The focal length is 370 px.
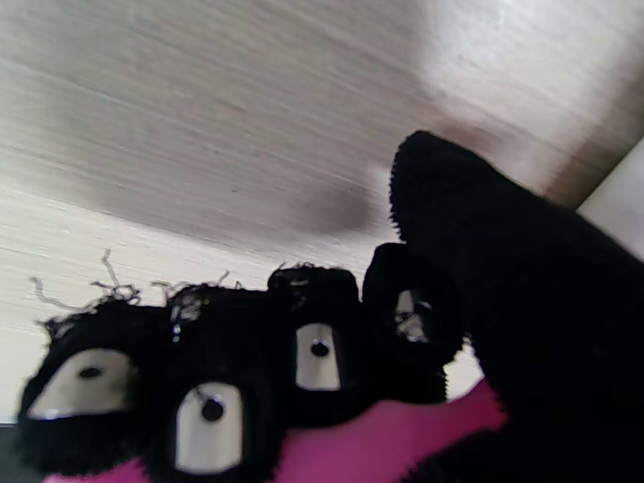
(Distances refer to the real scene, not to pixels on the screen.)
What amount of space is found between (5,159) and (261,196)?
2.82 inches

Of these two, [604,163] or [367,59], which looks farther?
[604,163]

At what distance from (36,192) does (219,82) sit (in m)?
0.070

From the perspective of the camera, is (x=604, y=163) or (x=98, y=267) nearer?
(x=604, y=163)

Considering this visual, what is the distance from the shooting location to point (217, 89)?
8.6 cm

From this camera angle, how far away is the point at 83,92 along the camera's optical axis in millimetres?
85

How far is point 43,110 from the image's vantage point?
3.43 inches

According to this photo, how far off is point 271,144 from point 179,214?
0.041m

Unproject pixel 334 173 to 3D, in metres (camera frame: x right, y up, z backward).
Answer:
(0.003, 0.020, -0.108)

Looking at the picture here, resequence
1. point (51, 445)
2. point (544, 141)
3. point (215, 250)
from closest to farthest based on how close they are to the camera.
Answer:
1. point (51, 445)
2. point (544, 141)
3. point (215, 250)

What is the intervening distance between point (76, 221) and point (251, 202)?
6.0 cm

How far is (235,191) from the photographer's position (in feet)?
0.364

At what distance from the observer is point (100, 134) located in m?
0.093

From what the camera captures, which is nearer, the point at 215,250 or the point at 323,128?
the point at 323,128

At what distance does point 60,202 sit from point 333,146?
8.7cm

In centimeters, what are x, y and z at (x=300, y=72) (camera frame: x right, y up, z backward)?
(-0.5, 3.9, -8.5)

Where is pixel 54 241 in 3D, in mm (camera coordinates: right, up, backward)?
(-94, 0, -123)

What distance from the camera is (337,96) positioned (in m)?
0.089

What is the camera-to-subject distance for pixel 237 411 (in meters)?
0.062

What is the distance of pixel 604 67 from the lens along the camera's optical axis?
0.088 m

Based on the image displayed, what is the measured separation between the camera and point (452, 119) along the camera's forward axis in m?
0.096

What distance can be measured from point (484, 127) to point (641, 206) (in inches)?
2.20

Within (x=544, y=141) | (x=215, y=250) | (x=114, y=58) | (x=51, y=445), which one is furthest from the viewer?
(x=215, y=250)
